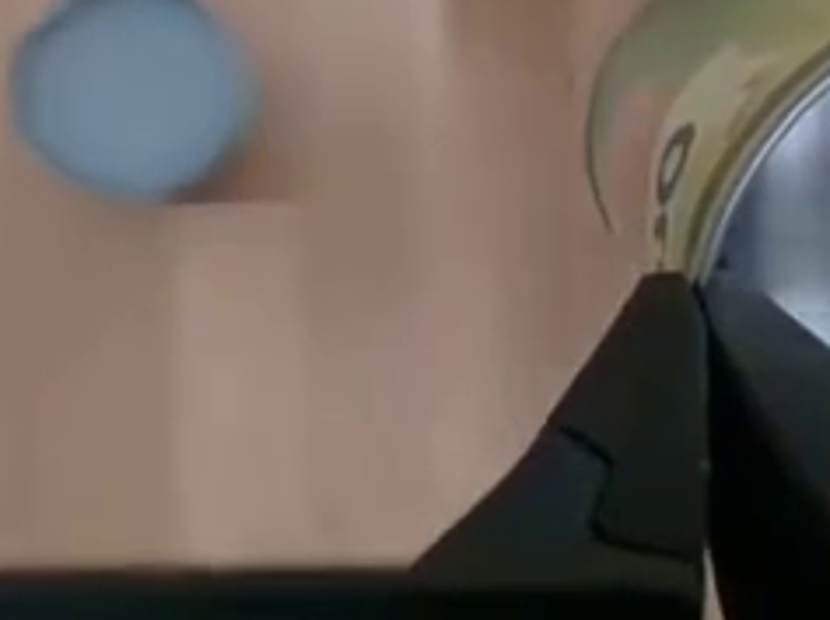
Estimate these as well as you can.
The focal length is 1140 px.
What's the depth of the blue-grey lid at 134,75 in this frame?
~32.5 cm
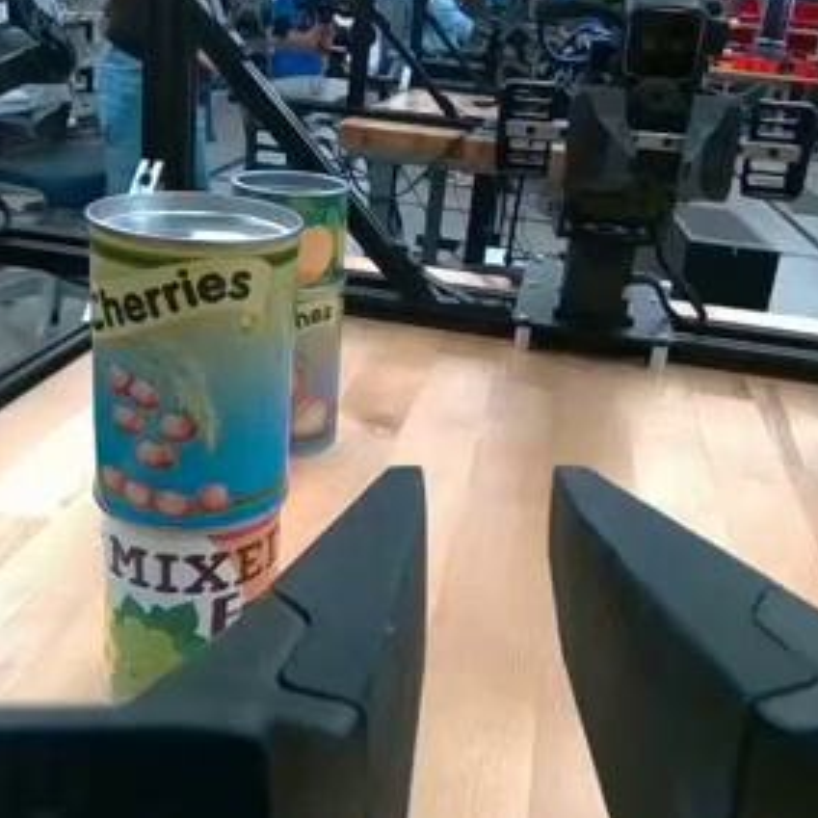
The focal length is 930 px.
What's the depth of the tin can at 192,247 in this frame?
~27.0 cm
